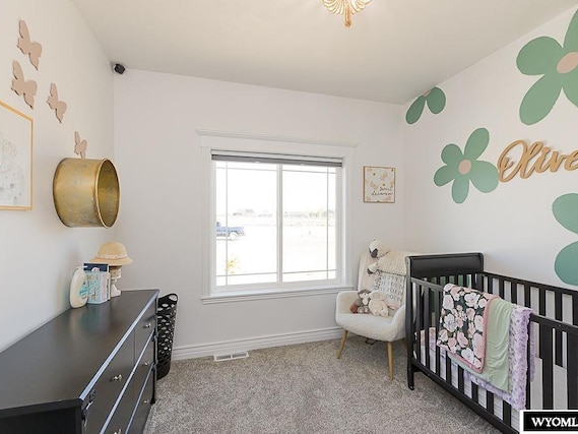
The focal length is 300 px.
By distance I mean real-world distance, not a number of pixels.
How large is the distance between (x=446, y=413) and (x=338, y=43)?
2550mm

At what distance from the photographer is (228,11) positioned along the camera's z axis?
6.02 ft

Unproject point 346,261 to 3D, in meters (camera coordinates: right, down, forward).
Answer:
(0.60, 0.46, 3.10)

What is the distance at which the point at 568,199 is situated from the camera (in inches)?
70.8

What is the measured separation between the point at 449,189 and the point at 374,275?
107cm

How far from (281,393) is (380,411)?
0.66 m

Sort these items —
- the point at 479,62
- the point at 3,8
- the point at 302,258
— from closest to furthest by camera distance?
the point at 3,8 < the point at 479,62 < the point at 302,258

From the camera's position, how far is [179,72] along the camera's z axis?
2.62 metres

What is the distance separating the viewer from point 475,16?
1840mm

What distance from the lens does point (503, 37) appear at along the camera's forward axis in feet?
6.72

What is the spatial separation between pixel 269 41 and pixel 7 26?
1.40m

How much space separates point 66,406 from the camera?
2.78ft

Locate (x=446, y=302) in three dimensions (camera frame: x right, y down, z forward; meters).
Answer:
(0.95, 0.52, 1.80)

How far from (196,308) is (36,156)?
1720mm

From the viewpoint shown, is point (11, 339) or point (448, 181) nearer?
point (11, 339)

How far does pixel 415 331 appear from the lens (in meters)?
2.16

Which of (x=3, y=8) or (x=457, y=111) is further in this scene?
(x=457, y=111)

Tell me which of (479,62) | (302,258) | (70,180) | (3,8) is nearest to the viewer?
(3,8)

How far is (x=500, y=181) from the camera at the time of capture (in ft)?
7.31

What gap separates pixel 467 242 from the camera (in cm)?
251

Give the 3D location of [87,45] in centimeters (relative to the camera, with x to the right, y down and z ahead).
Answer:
(-130, -112, 203)

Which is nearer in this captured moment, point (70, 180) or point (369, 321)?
point (70, 180)

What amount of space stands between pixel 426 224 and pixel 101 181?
2756 mm
